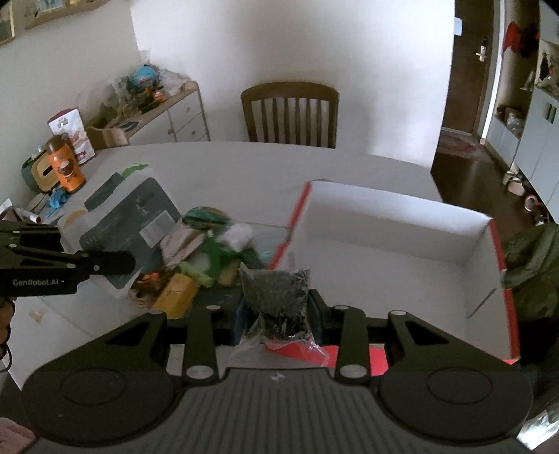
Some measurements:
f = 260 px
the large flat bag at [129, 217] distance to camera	7.7 in
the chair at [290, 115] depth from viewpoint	46.0 in
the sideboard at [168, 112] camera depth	40.3 in
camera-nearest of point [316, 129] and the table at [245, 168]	The table at [245, 168]
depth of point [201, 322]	3.3 in
